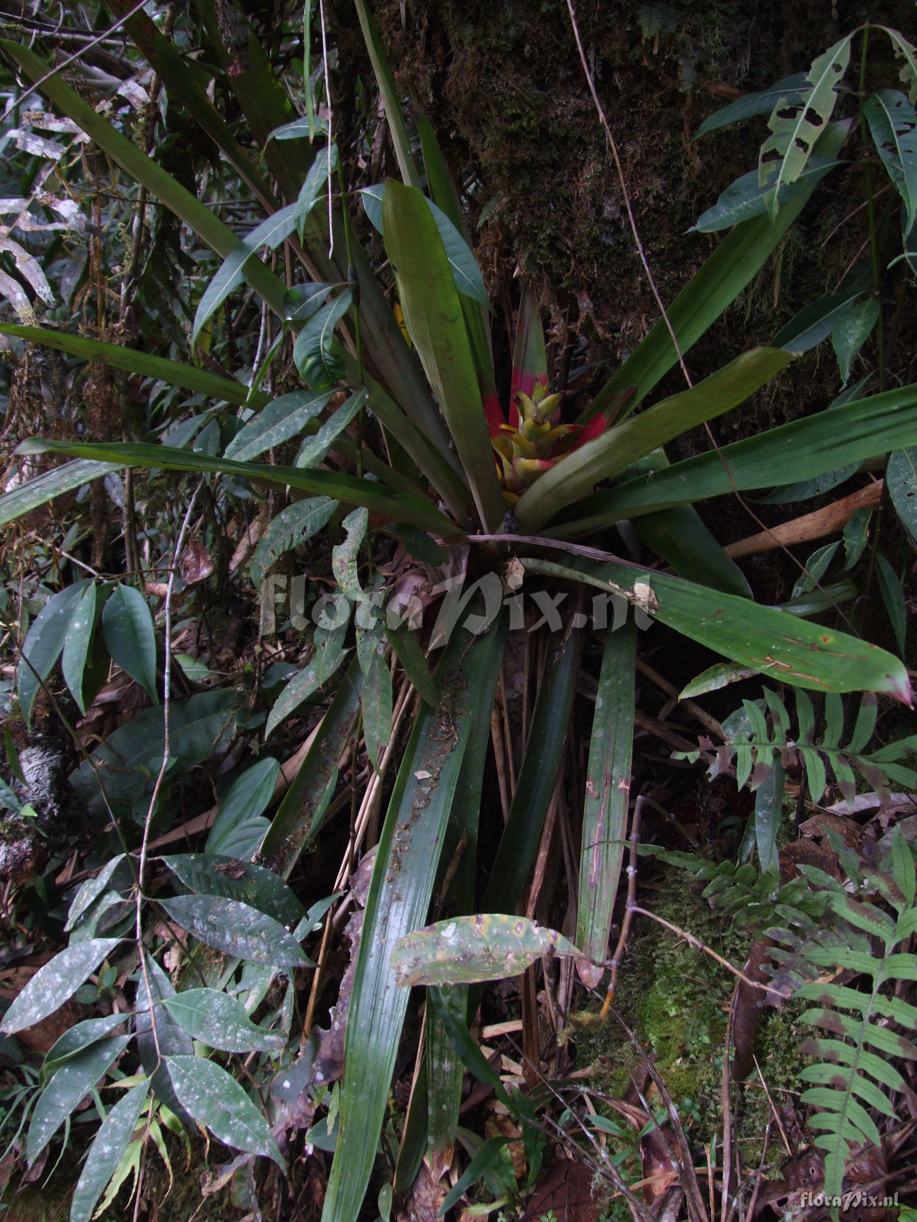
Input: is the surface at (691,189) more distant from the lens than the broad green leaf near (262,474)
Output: Yes
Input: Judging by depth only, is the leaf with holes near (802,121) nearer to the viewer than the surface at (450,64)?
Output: Yes
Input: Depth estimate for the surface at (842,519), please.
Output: 26.6 inches
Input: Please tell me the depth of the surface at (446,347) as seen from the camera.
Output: 24.2 inches
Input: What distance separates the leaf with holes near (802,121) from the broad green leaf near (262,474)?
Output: 17.6 inches
